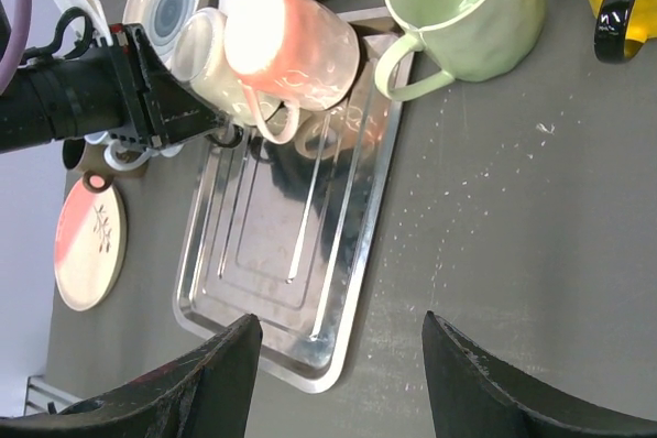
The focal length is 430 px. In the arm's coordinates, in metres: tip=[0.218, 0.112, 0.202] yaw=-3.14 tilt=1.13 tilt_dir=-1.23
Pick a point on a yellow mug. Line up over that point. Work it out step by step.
Yellow mug: at (627, 19)
Spot straight below the gripper: (501, 327)
Offset right in the image ≈ 0.093 m
Offset up in the image ≈ 0.153 m
Image right, in the arm's axes = (cos(yaw), sin(yaw)) = (cos(-3.14), sin(-3.14)) = (-1.000, -0.002)
Image up, in the arm's axes = (-sin(yaw), cos(yaw)) = (0.002, -1.000)
Move = offset right × image right + offset up × image up = 0.093 × (-1.000, -0.002) + 0.153 × (0.002, -1.000) = (-0.093, -0.153) m
Goal = tip + move = (0.218, 0.112) + (-0.093, -0.153) = (0.125, -0.041) m
Length of the move = √((-0.093)² + (-0.153)²) = 0.179 m
Lined up to begin with (within 0.02 m)? 0.179 ≥ 0.02, so no
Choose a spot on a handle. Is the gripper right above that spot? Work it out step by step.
Handle: at (407, 45)
Spot straight below the gripper: (501, 327)
Offset right in the image ≈ -0.028 m
Offset up in the image ≈ 0.183 m
Image right, in the arm's axes = (cos(yaw), sin(yaw)) = (cos(-3.14), sin(-3.14)) = (-1.000, -0.002)
Image up, in the arm's axes = (-sin(yaw), cos(yaw)) = (0.002, -1.000)
Move = offset right × image right + offset up × image up = -0.028 × (-1.000, -0.002) + 0.183 × (0.002, -1.000) = (0.028, -0.183) m
Goal = tip + move = (0.218, 0.112) + (0.028, -0.183) = (0.246, -0.071) m
Length of the move = √(0.028² + (-0.183)²) = 0.185 m
Lined up (within 0.02 m)? 0.185 ≥ 0.02, so no
